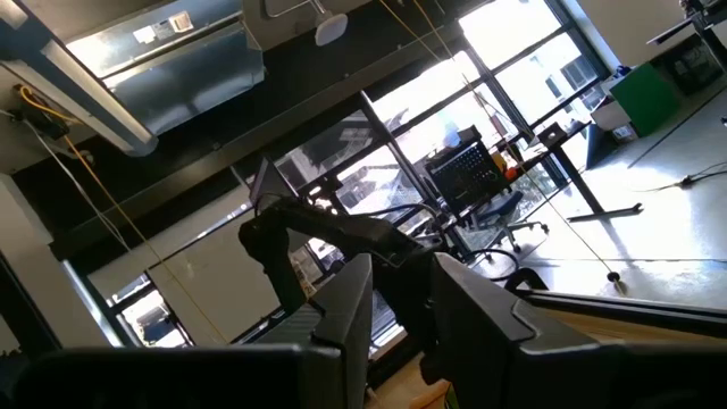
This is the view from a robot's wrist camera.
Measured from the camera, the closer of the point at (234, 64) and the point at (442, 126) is the point at (234, 64).
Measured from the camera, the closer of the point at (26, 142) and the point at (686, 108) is the point at (26, 142).
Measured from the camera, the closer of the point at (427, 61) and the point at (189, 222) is the point at (189, 222).
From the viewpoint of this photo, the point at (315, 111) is 3.55 m away.
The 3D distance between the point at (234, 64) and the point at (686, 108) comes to 4.45 m.
